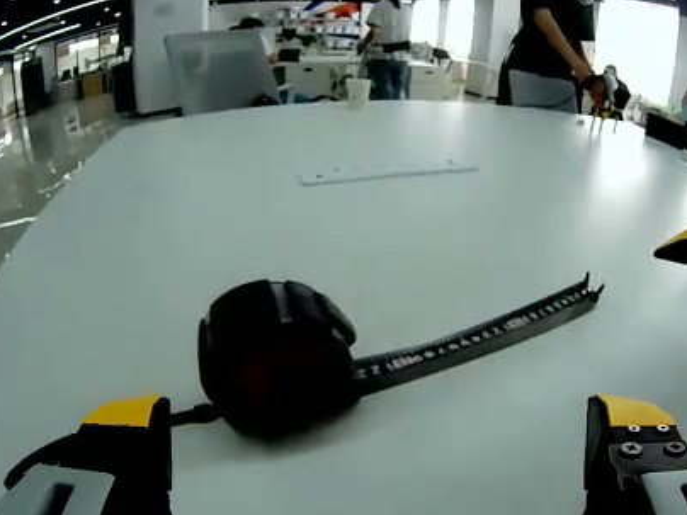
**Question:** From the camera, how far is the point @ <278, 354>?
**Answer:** ~0.166 m

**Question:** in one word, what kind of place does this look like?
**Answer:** office

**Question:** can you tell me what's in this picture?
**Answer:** a black tape measure with its tape pulled out a bit sits on a white table between black and yellow gripper fingers, with a flat white strip further back and people standing in the background.

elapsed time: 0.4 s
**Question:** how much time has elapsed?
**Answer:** 0.4 s

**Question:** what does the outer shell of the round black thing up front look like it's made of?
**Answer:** it looks like it's made of plastic or rubber.

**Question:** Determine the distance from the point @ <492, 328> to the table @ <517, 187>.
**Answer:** ~0.361 m

